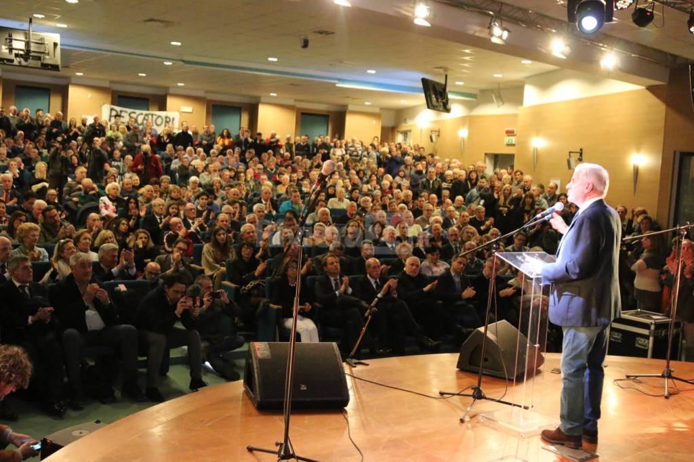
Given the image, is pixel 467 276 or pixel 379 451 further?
pixel 467 276

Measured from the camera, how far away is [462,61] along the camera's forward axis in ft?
37.6

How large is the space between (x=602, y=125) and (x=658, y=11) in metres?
3.98

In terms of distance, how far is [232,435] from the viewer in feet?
9.62

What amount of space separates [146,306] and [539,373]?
2.80 metres

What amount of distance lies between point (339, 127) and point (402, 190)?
9.98 m

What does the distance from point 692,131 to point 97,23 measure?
9.12 meters

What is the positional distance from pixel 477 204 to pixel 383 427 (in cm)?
801

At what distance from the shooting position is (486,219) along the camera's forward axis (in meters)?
10.1

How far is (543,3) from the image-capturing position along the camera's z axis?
23.0 ft

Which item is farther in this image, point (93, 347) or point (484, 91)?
point (484, 91)

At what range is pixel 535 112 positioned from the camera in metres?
12.3

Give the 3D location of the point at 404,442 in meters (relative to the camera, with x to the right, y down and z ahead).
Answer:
(0.27, 0.97, 2.97)

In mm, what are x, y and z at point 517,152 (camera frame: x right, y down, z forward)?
(3360, -1556, 12695)

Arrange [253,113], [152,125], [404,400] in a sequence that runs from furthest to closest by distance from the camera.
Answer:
[253,113] → [152,125] → [404,400]

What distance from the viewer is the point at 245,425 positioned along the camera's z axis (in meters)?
3.06

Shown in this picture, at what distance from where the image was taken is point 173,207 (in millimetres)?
7215

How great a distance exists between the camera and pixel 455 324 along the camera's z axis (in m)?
6.11

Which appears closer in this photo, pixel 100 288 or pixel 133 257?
pixel 100 288

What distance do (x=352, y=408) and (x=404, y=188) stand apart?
8825 millimetres

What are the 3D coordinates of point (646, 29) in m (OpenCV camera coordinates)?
(3.55, -2.39, 7.64)

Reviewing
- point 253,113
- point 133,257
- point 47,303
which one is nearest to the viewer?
point 47,303

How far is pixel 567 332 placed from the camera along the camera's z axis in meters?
2.90
